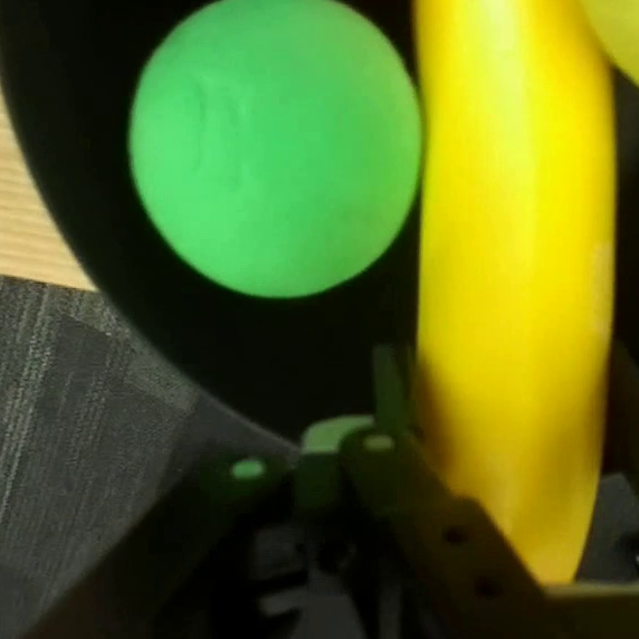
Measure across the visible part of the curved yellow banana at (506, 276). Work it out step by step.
True size ≈ 3.6 cm
Endpoints: (420, 276), (612, 276)
Size in the image = 612 - 420 = 192 px
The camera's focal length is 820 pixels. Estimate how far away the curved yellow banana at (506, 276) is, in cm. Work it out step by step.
Depth = focal length · true size / size in the image = 820 · 3.6 / 192 = 15.4 cm
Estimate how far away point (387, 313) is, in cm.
19.6
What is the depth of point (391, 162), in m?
0.147
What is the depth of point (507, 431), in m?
0.154
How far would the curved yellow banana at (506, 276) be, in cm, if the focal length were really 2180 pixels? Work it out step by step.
Depth = focal length · true size / size in the image = 2180 · 3.6 / 192 = 40.9 cm
